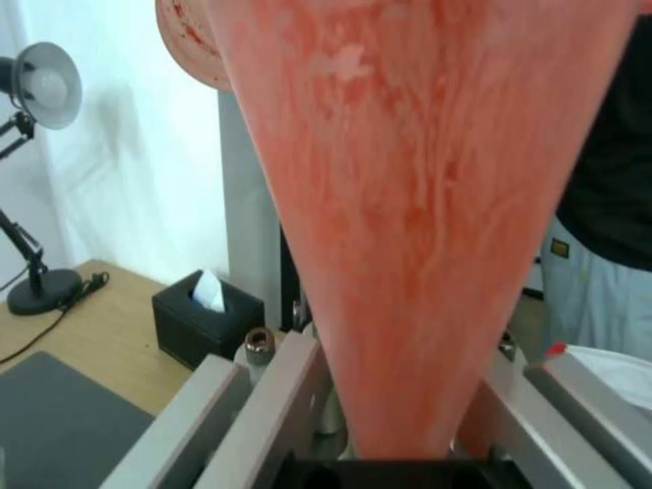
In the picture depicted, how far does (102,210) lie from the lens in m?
0.949

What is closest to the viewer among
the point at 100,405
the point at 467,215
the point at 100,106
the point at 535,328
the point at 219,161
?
the point at 467,215

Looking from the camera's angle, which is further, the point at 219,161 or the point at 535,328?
the point at 535,328

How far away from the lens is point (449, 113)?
0.151ft

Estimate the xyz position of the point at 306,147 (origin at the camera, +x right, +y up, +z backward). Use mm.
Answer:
(-3, 12, -54)

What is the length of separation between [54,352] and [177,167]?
15.16 inches

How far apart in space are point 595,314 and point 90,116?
1336 millimetres

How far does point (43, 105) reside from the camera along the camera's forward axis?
0.647 metres

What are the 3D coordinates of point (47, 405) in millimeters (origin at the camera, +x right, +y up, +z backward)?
(-492, -216, -577)

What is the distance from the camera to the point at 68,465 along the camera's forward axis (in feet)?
1.621

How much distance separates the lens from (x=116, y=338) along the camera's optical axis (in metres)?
0.720

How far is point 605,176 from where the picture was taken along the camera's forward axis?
2.498 ft

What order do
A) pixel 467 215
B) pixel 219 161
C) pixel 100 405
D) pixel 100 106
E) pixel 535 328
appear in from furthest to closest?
pixel 535 328, pixel 100 106, pixel 219 161, pixel 100 405, pixel 467 215

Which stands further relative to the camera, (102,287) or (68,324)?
(102,287)

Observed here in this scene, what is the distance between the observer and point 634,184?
28.55 inches

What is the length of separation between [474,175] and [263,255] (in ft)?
2.856

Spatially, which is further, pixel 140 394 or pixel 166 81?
pixel 166 81

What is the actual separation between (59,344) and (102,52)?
51.8cm

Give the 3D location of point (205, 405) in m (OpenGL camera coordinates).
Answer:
(-0.027, -0.027, -0.072)

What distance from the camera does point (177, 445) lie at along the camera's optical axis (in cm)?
6.4

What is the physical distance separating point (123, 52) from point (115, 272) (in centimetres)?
45.3

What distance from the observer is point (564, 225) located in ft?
2.791
